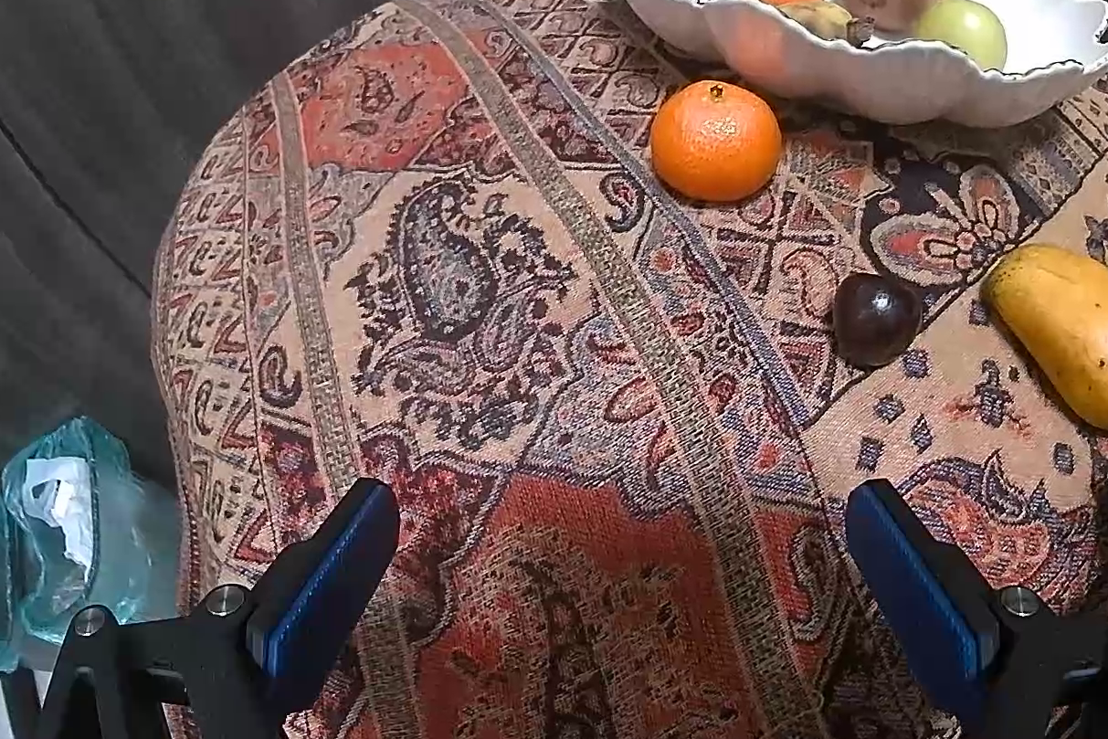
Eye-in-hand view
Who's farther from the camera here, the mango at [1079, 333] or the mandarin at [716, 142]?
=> The mandarin is the farther one.
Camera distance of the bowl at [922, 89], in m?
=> Estimated at 0.165 meters.
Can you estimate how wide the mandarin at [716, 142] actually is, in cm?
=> 4.8 centimeters
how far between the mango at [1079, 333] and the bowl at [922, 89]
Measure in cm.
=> About 9.9 centimeters apart.
